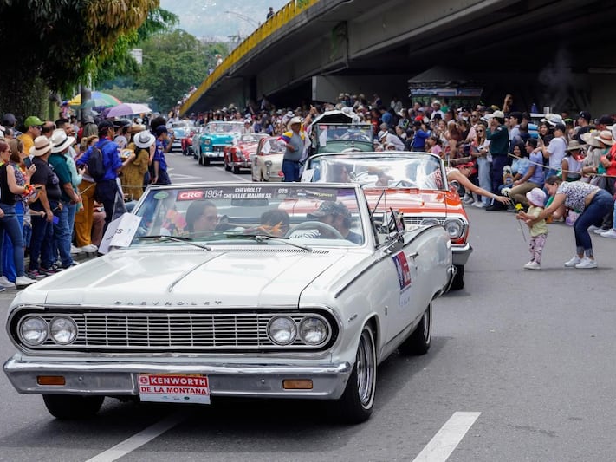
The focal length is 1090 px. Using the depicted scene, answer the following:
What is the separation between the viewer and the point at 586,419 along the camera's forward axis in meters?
6.70

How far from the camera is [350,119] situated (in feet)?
106

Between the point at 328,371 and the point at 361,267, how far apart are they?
1035mm

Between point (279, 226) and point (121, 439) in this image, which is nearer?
point (121, 439)

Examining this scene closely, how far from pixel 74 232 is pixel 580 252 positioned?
7295mm

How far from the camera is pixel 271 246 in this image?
7.27 m

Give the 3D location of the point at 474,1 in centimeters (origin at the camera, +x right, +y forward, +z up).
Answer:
(437, 2857, 604)

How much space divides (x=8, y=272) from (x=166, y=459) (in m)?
7.97

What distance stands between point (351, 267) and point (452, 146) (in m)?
20.3

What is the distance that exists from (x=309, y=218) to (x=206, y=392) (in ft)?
6.78

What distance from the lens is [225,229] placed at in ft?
25.1

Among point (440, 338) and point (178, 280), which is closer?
point (178, 280)

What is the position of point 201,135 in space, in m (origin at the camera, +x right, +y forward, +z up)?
(-4.14, 42.24, 3.70)

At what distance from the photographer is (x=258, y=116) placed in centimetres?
5939

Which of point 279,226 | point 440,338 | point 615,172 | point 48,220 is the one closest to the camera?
point 279,226

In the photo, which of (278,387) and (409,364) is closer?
(278,387)

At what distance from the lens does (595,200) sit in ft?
47.0

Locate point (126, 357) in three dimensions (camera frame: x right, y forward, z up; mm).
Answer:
(-1020, 6102, -709)

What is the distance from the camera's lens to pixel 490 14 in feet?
97.6

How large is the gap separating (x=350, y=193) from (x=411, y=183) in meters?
5.54

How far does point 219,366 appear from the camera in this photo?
19.4 ft

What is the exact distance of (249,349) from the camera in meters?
5.99

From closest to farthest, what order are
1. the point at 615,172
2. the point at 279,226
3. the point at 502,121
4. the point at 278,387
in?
the point at 278,387 → the point at 279,226 → the point at 615,172 → the point at 502,121
